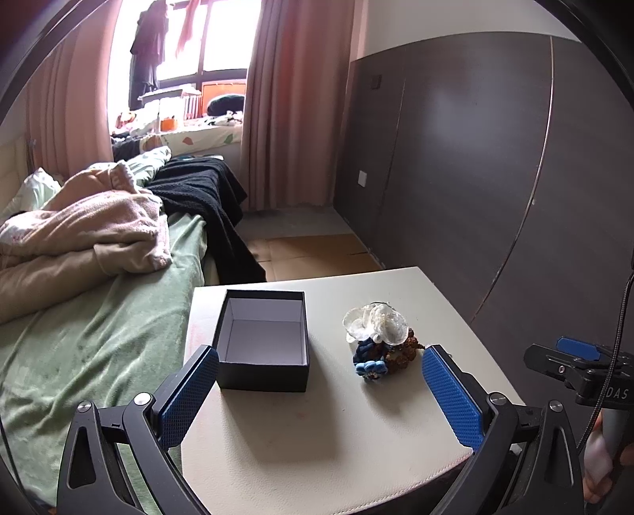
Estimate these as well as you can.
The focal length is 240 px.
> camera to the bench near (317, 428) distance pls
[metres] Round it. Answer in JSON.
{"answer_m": 0.22}
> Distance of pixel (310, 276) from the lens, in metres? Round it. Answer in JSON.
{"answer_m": 1.15}
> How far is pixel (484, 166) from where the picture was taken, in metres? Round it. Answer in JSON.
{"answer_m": 0.57}
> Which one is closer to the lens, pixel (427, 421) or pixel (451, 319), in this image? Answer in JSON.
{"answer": "pixel (427, 421)"}
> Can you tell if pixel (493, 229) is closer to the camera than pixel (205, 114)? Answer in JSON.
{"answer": true}
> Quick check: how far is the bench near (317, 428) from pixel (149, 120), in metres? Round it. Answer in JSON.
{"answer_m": 2.49}
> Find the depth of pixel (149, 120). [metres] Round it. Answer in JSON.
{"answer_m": 1.45}
